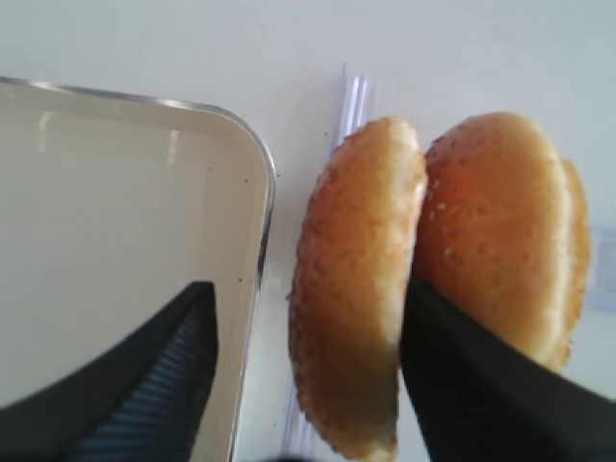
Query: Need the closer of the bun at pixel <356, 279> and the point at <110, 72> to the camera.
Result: the bun at pixel <356, 279>
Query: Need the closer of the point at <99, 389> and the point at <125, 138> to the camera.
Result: the point at <99, 389>
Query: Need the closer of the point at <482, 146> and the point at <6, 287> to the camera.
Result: the point at <482, 146>
